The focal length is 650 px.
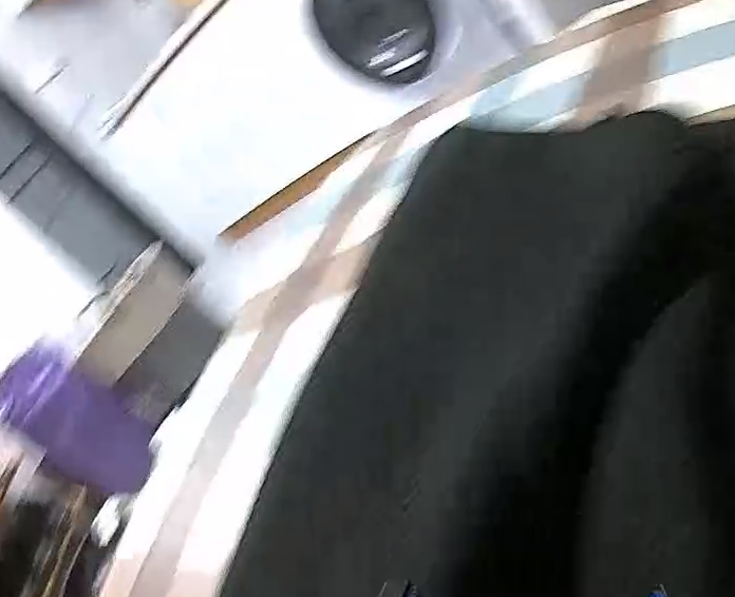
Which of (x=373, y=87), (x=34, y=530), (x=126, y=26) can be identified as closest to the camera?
(x=34, y=530)

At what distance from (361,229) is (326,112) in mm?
2025

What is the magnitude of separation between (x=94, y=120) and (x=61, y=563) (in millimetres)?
2177

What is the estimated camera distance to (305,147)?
261.6 cm

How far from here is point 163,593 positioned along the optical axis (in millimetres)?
354

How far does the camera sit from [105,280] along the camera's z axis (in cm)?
283.9

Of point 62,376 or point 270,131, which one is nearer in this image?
point 62,376

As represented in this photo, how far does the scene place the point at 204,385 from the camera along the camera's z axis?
543mm

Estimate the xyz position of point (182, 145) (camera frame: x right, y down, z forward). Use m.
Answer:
(-0.874, -0.728, 2.864)

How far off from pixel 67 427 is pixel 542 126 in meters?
1.538

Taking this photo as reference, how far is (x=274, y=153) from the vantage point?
270.6cm

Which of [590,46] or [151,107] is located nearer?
[590,46]

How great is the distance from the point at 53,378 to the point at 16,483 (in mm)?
310

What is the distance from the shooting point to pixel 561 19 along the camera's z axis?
160.1 cm

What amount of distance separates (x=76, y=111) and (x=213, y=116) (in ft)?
2.576

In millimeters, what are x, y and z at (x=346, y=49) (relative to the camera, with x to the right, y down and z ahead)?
(-110, -861, 2121)

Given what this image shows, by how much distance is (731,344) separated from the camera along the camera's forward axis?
0.568ft

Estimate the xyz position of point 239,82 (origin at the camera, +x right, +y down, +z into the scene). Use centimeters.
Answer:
(-54.6, -87.5, 248.3)

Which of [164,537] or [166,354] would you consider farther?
[166,354]

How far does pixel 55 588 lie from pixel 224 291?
1.655 metres

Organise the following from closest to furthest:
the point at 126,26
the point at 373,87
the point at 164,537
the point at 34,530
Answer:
the point at 164,537, the point at 34,530, the point at 373,87, the point at 126,26

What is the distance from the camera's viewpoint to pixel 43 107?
8.943ft

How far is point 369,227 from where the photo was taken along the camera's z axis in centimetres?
51.1
